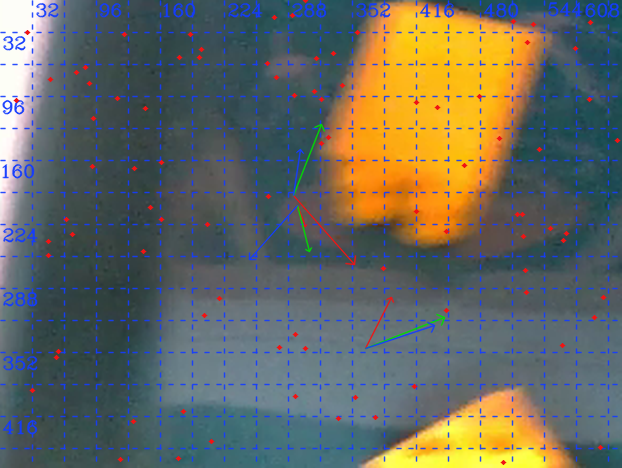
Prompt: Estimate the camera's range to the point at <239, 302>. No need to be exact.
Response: 20 cm

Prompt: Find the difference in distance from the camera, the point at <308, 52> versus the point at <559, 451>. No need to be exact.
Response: 3 cm

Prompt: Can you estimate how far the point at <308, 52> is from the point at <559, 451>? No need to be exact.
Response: 11 cm

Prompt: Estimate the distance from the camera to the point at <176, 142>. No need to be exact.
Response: 21 cm

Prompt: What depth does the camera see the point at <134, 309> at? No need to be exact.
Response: 20 cm

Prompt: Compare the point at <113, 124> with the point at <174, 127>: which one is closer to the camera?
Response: the point at <113, 124>

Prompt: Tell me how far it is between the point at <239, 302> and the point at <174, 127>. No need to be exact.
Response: 5 cm

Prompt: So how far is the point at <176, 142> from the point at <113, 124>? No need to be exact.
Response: 3 cm

